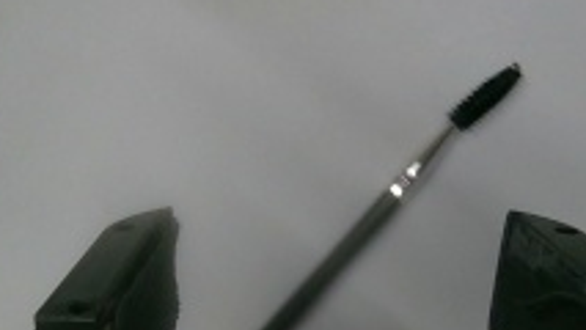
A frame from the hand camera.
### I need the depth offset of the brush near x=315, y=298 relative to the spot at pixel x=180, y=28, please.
-0.049 m, approximately.

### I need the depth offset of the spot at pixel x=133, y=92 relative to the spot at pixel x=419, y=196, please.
0.028 m, approximately.

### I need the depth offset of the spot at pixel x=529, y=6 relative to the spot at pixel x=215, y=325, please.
0.036 m, approximately.

